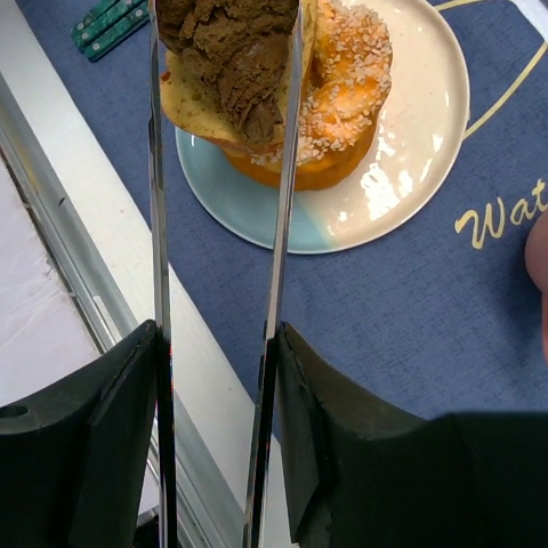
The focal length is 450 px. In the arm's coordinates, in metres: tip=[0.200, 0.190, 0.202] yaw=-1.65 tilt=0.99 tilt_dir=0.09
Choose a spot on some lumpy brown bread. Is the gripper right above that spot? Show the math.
Lumpy brown bread: pixel (238, 51)
Spot straight below the gripper: (292, 323)
Error right in the picture ≈ -0.005 m
Error up in the picture ≈ 0.123 m
Picture right, in the arm's axes = (cos(yaw), sin(yaw)) = (cos(-1.65), sin(-1.65)) = (-0.079, -0.997)
Picture up, in the arm's axes = (-sin(yaw), cos(yaw)) = (0.997, -0.079)
Move = error right · picture right + error up · picture up = -0.005 · (-0.079, -0.997) + 0.123 · (0.997, -0.079) = (0.123, -0.005) m
Target = tip + move = (0.200, 0.190) + (0.123, -0.005) = (0.323, 0.185) m
Length of the move = √(0.123² + (-0.005)²) = 0.123 m
Lined up (within 0.02 m)? 0.123 ≥ 0.02, so no
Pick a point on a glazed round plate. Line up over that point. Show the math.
Glazed round plate: pixel (420, 126)
Spot straight below the gripper: (292, 323)
Error right in the picture ≈ 0.090 m
Error up in the picture ≈ 0.137 m
Picture right, in the arm's axes = (cos(yaw), sin(yaw)) = (cos(-1.65), sin(-1.65)) = (-0.079, -0.997)
Picture up, in the arm's axes = (-sin(yaw), cos(yaw)) = (0.997, -0.079)
Move = error right · picture right + error up · picture up = 0.090 · (-0.079, -0.997) + 0.137 · (0.997, -0.079) = (0.129, -0.101) m
Target = tip + move = (0.200, 0.190) + (0.129, -0.101) = (0.329, 0.089) m
Length of the move = √(0.129² + (-0.101)²) = 0.164 m
Lined up to begin with (within 0.02 m)? 0.164 ≥ 0.02, so no
